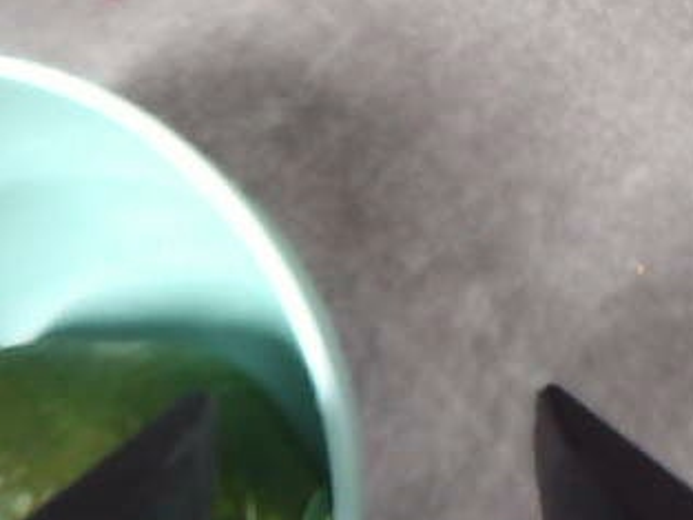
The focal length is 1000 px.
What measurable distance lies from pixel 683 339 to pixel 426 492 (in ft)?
0.167

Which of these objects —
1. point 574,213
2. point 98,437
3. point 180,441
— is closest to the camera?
point 180,441

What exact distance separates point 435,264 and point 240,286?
0.034 m

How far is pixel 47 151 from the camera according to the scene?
0.543 ft

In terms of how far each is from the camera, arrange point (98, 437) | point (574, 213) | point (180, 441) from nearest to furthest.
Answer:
1. point (180, 441)
2. point (98, 437)
3. point (574, 213)

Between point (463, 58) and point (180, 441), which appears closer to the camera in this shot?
point (180, 441)

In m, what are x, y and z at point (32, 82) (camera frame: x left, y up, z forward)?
(0.042, 0.023, 0.132)

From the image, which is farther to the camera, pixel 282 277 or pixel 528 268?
pixel 528 268

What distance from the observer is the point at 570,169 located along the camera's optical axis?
0.170 meters

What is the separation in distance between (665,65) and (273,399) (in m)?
0.086

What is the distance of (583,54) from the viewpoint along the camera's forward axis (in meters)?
0.169

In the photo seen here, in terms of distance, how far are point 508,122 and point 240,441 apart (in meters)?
0.071

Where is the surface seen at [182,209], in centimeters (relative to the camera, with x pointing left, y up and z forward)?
(2.8, 0.9, 17.3)

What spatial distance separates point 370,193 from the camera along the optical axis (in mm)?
178

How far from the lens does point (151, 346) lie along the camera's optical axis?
15.9 cm

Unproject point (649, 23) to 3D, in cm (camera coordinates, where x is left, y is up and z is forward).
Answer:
(-5.1, 4.0, 16.6)

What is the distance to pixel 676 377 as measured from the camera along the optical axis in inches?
6.54

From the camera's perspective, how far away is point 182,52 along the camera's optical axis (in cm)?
18.6

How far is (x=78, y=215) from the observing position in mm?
179

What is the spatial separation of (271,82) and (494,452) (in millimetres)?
77

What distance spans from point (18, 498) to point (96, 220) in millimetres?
57

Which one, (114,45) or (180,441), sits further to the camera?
(114,45)

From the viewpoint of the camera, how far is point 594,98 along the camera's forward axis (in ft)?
0.552
